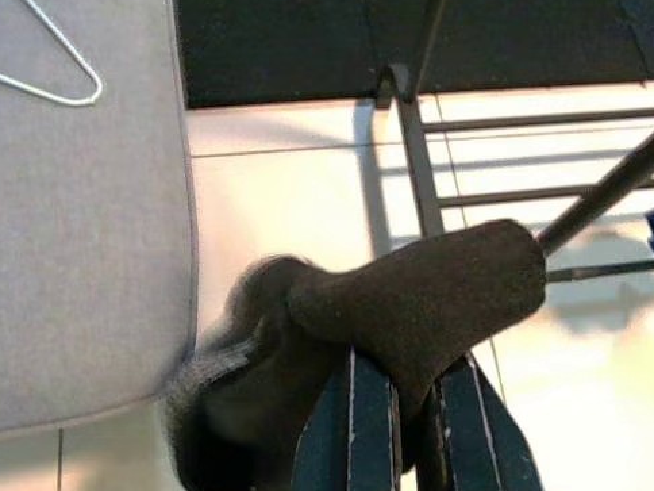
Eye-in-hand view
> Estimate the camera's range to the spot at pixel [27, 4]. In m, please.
0.429
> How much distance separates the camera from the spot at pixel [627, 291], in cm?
73.7
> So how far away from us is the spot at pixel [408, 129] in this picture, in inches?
30.5
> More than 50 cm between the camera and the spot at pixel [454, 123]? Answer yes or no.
Yes.
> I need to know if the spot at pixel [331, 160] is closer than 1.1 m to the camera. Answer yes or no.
Yes.
